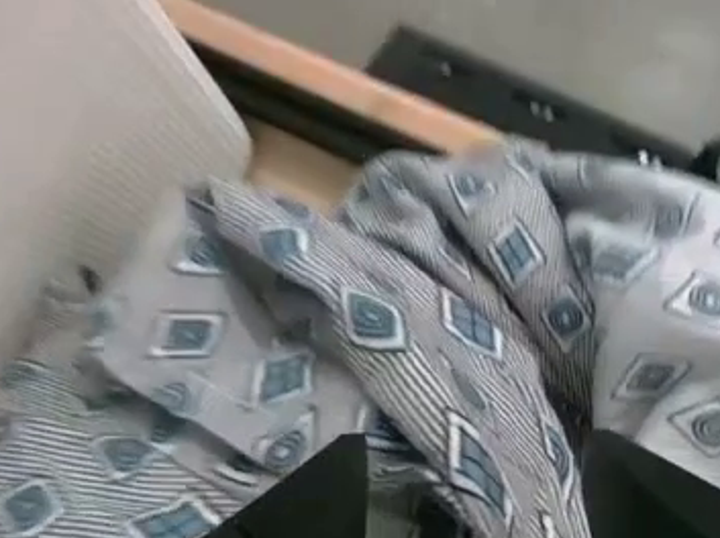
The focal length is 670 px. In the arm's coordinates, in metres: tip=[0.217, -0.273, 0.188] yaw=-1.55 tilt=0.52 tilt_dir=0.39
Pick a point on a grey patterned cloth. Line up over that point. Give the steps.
Grey patterned cloth: at (533, 296)
Where the gripper would land: (520, 461)
Gap right in the image ≈ 0.002 m
Gap up in the image ≈ 0.055 m
Image right, in the arm's axes = (cos(yaw), sin(yaw)) = (cos(-1.55), sin(-1.55)) = (0.021, -1.000)
Image up, in the arm's axes = (-sin(yaw), cos(yaw)) = (1.000, 0.021)
Move = gap right × image right + gap up × image up = 0.002 × (0.021, -1.000) + 0.055 × (1.000, 0.021) = (0.055, -0.001) m
Goal = tip + move = (0.217, -0.273) + (0.055, -0.001) = (0.272, -0.274) m
Length of the move = √(0.055² + (-0.001)²) = 0.055 m
Lined up to begin with (within 0.02 m)? 0.055 ≥ 0.02, so no
